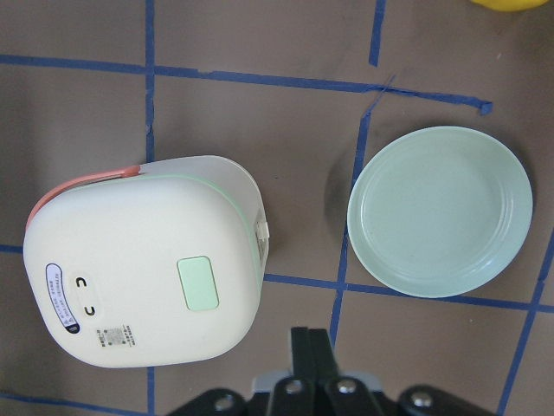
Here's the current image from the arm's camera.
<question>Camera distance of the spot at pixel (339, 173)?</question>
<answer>18.3 inches.</answer>
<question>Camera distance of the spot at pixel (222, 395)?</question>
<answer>4.2 inches.</answer>
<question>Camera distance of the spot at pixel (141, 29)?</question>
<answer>17.2 inches.</answer>
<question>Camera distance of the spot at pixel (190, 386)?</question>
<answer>22.3 inches.</answer>
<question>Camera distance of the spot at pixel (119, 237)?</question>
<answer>11.9 inches.</answer>
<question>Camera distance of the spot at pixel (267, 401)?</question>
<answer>4.5 inches.</answer>
